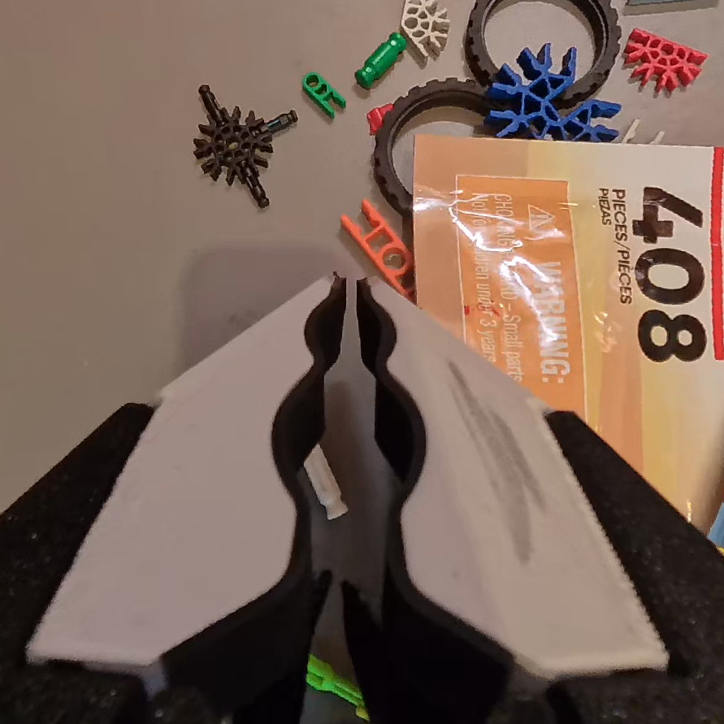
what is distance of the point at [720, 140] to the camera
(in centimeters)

19.3

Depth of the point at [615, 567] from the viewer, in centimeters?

7.4

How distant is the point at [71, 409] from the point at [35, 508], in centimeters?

11.3

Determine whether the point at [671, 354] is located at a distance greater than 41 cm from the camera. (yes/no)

No

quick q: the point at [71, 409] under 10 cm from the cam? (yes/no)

No

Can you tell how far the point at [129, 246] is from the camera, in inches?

7.5

